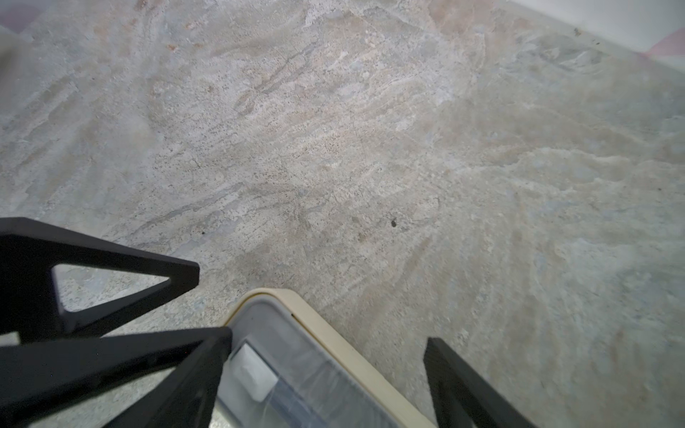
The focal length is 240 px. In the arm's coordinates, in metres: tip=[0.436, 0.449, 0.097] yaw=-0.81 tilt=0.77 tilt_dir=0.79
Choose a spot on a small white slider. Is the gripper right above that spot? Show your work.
Small white slider: pixel (254, 373)
Spot straight below the gripper: (330, 342)
Gap right in the picture ≈ -0.034 m
Gap up in the picture ≈ -0.011 m
Picture right, in the arm's axes = (cos(yaw), sin(yaw)) = (cos(-0.81), sin(-0.81)) = (0.689, -0.724)
Picture up, in the arm's axes = (-sin(yaw), cos(yaw)) = (0.724, 0.689)
Move = gap right * picture right + gap up * picture up = -0.034 * (0.689, -0.724) + (-0.011) * (0.724, 0.689) = (-0.031, 0.017) m
Target = tip + move = (0.436, 0.449) + (-0.031, 0.017) = (0.405, 0.466) m
Distance to move = sqrt((-0.031)^2 + 0.017^2) = 0.035 m
Lined up (within 0.02 m)? 0.035 >= 0.02, so no
